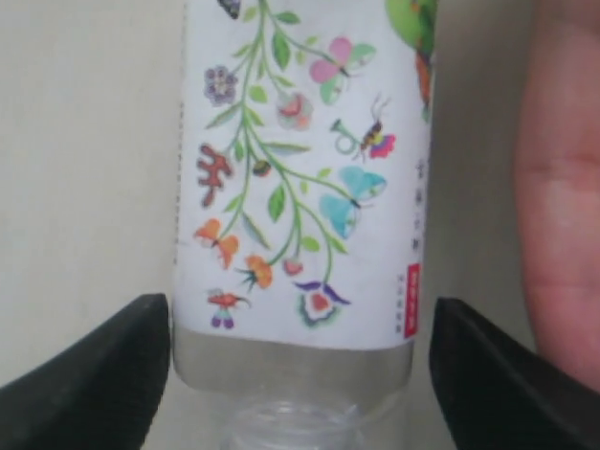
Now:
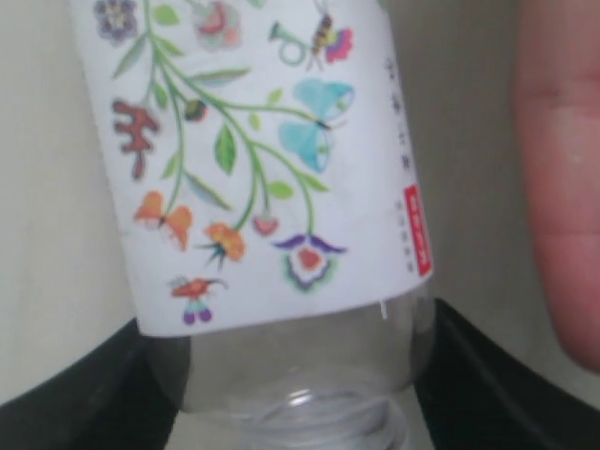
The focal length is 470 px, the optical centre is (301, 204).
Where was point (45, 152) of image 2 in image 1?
[105, 192]
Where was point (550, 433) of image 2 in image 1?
on the gripper
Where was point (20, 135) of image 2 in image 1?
[84, 177]
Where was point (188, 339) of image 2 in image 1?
moved
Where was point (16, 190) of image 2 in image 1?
[77, 224]
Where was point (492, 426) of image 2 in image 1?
on the gripper
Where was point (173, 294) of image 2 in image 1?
moved
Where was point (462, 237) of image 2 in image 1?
[468, 279]
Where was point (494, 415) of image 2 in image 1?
on the gripper
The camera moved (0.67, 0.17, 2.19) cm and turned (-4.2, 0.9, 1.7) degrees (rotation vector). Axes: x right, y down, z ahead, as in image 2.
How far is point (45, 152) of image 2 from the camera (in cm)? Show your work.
Match in image 1: (105, 192)
Lens distortion: small
With the camera's turn undone = (105, 192) rotated by (4.2, -0.9, -1.7) degrees = (95, 163)
Parallax in x = 95 - 45 = 50 px
Pixels from centre = 95 - 301 = -206 px
Depth = (focal length · move right - pixels from centre · move ahead) / parallax = (470 · 0.67 - (-206) · 2.19) / 50 = (314.9 - (-451.14)) / 50 = 766.04 / 50 = 15.3 cm
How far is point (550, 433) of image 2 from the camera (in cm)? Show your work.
Match in image 1: it moves with the camera, so can't triangulate
Estimated depth ≈ 6.5 cm
